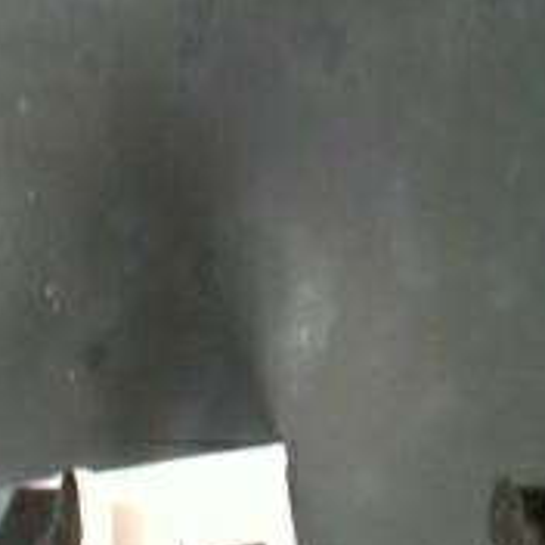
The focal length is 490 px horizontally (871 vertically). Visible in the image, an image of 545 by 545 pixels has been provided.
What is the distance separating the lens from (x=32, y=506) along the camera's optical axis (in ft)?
0.25

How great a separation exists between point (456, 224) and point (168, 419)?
0.09 metres

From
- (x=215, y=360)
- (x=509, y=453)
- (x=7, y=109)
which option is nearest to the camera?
(x=7, y=109)

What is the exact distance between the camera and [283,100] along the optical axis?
12.3cm

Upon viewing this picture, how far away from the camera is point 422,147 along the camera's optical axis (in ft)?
0.44

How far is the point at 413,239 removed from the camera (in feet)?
0.46

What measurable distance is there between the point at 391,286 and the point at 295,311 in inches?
1.12

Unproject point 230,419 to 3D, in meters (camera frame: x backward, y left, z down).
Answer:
(-0.146, 0.012, 0.025)

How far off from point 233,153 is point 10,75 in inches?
2.08

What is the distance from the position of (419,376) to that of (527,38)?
0.06 metres

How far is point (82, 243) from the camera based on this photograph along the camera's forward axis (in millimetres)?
124

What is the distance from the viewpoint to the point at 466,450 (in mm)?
165

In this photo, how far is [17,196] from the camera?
0.387ft

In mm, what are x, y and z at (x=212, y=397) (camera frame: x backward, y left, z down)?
(-143, 18, 21)

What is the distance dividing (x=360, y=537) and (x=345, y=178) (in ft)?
0.24

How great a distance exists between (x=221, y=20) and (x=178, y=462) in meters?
0.07

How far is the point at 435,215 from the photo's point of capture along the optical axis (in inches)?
5.49

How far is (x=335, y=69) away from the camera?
12.3 cm

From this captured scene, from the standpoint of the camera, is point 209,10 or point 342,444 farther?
point 342,444

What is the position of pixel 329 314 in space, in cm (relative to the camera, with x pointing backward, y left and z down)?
(-14.2, -1.7, 0.7)

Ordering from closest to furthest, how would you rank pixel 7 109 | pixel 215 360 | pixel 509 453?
1. pixel 7 109
2. pixel 215 360
3. pixel 509 453

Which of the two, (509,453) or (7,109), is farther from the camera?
(509,453)
